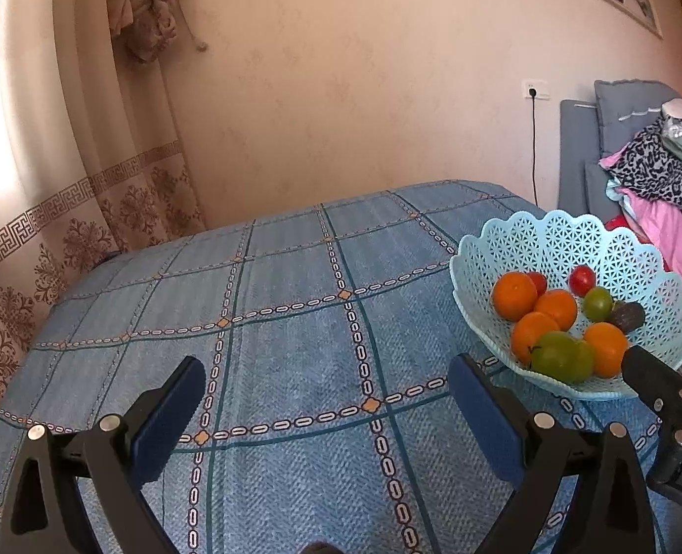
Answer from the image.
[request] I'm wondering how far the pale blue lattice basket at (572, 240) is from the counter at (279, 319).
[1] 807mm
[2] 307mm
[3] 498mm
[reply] [2]
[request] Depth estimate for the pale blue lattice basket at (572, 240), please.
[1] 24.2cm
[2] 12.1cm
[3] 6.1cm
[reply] [1]
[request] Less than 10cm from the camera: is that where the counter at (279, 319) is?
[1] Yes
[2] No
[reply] [2]
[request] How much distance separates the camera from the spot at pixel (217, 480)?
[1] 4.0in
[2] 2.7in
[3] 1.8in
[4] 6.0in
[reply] [4]
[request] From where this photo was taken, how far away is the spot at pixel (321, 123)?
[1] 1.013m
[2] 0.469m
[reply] [1]
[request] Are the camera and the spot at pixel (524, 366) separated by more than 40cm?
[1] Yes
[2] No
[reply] [2]
